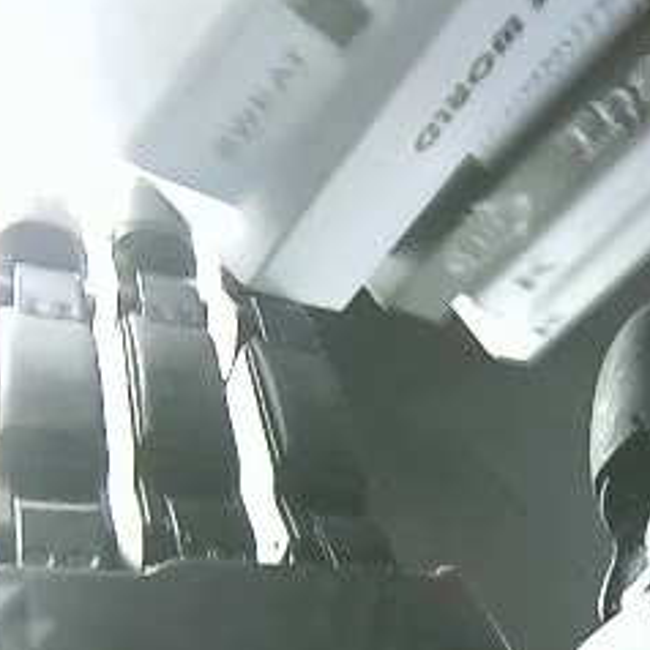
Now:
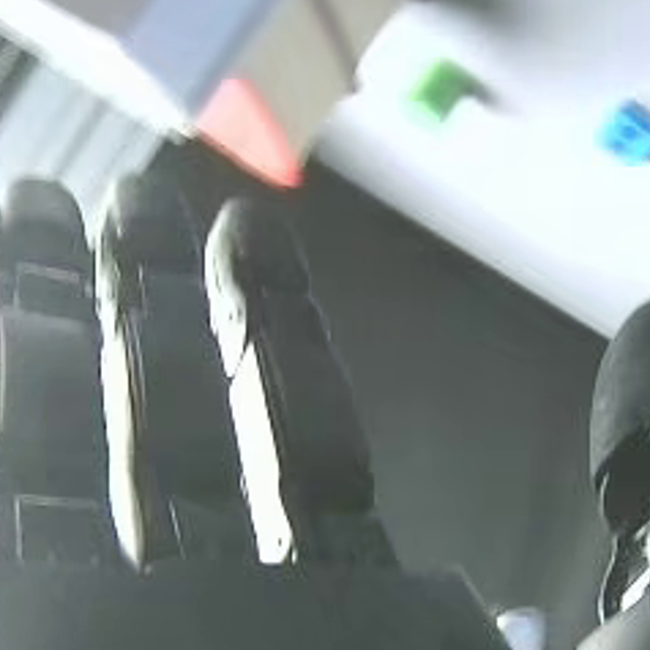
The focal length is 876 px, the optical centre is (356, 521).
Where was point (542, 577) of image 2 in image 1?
out of view
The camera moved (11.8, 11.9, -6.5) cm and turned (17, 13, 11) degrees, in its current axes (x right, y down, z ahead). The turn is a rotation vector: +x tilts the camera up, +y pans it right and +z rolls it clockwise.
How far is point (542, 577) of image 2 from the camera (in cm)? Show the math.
In image 1: out of view, so can't triangulate
Depth by eye ≈ 105.6 cm
